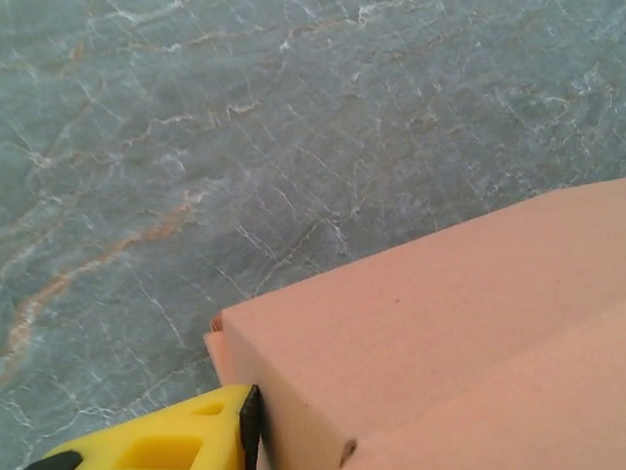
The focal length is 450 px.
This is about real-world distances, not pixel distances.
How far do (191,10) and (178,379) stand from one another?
0.556 feet

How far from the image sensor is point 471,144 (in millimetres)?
234

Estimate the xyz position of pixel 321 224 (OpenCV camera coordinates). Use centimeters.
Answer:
(0.4, -0.5, 19.9)

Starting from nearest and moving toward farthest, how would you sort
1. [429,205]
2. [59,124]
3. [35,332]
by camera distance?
1. [35,332]
2. [59,124]
3. [429,205]

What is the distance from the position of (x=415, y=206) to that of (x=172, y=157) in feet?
0.369

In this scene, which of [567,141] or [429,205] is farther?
[567,141]

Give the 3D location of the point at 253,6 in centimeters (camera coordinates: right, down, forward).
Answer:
(-3.0, -11.5, 22.6)

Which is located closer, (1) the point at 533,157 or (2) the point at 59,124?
(2) the point at 59,124

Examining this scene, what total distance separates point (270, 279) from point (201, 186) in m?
0.049

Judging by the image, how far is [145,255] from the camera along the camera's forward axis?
6.91 inches

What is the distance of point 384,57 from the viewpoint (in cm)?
23.7

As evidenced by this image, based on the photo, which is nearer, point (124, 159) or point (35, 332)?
point (35, 332)

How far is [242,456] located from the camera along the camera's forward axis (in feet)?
0.250

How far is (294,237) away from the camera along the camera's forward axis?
19.4cm

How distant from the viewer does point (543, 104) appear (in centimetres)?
25.6

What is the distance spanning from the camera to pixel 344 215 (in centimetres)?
20.3

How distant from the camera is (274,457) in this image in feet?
0.295

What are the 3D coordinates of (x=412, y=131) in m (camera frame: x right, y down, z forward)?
(0.049, -0.051, 0.227)

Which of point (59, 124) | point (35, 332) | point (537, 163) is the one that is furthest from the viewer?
point (537, 163)

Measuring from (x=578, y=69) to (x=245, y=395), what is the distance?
284 millimetres

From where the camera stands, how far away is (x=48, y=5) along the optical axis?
19.8cm

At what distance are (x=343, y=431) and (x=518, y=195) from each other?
20.2cm

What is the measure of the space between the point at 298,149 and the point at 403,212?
5.6cm
